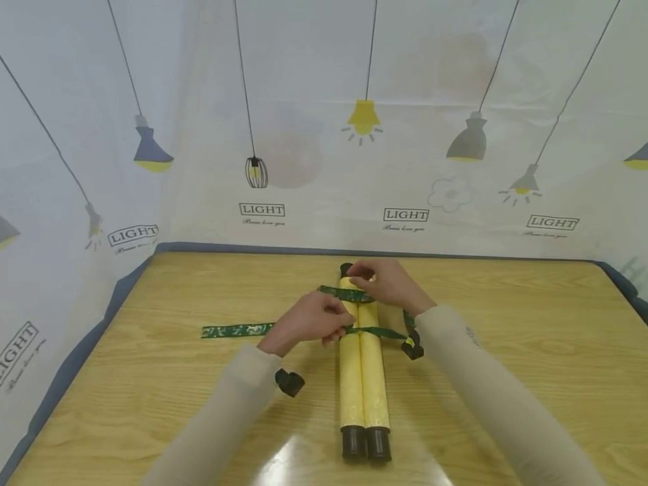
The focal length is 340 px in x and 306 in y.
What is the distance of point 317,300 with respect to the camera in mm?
486

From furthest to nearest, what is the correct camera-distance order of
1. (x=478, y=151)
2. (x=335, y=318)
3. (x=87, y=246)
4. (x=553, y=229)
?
(x=553, y=229)
(x=478, y=151)
(x=87, y=246)
(x=335, y=318)

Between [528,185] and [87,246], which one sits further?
[528,185]

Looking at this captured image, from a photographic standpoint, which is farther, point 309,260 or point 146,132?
point 309,260

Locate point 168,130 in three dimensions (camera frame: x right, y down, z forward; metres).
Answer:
(-0.253, -0.203, 0.555)

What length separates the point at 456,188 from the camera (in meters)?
0.648

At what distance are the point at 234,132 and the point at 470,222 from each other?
1.641 ft

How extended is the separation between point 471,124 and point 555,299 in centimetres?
41.6

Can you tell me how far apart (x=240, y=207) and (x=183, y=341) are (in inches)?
11.77

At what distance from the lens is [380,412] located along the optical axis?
470mm

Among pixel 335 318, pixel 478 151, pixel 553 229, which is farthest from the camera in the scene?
pixel 553 229

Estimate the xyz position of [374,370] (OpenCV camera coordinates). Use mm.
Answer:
(80, 220, 525)

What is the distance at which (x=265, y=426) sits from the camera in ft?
1.610

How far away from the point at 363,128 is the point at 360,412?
0.492 meters

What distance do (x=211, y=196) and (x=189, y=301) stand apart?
234mm

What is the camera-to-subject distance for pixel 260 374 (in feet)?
1.316

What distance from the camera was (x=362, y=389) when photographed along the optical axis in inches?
19.71

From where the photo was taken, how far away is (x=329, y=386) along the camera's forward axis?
0.537 m

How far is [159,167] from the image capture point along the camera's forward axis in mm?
585

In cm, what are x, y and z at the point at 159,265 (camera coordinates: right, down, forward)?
(-36.0, 5.4, 75.0)

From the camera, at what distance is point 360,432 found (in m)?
0.461

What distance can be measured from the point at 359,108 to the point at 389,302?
0.353m
